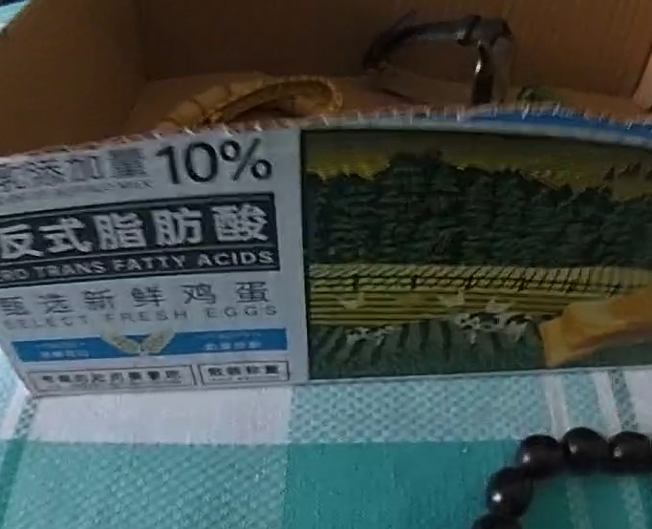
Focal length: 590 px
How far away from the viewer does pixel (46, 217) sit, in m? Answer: Approximately 0.12 m.
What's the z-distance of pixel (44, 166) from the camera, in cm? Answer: Pixel (44, 166) sits about 11 cm away.
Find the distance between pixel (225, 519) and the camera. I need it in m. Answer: It's 0.13 m away.
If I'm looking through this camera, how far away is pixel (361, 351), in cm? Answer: 15 cm.
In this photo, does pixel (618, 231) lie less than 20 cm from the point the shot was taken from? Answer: Yes.
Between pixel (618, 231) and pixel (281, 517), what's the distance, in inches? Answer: Estimated: 4 in.
